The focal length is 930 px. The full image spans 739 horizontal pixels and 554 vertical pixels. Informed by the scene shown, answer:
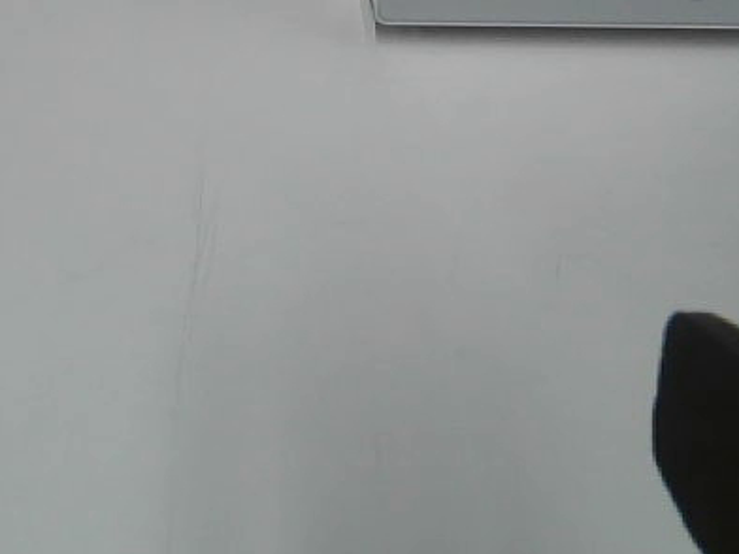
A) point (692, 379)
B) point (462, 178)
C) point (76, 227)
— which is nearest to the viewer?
point (692, 379)

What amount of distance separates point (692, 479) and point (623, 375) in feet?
0.998

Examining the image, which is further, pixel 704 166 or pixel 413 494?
pixel 704 166

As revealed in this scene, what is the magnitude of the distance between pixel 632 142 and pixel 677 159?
23mm

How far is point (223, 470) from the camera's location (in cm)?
38.0

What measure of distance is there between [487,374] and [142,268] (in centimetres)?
16.3

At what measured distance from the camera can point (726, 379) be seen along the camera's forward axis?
0.110 metres

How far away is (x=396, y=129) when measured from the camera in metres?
0.489

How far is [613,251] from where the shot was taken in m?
0.453

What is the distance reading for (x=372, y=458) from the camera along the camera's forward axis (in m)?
0.387

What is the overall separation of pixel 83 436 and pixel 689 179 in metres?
0.314

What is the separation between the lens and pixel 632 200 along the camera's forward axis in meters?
0.470

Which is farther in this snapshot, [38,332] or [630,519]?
[38,332]

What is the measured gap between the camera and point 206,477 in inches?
14.87

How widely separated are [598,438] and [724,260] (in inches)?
4.56

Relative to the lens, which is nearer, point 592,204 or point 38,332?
point 38,332

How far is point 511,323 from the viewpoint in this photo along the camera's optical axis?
0.427 meters

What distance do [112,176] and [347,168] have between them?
0.120 metres

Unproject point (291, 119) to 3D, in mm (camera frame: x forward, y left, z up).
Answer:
(489, 41, 84)

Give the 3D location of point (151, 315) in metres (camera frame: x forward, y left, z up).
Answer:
(0.417, 0.098, -0.018)

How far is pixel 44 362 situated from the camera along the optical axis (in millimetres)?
401

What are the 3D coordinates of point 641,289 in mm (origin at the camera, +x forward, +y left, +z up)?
(441, -124, -5)

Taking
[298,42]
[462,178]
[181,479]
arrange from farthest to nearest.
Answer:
[298,42], [462,178], [181,479]
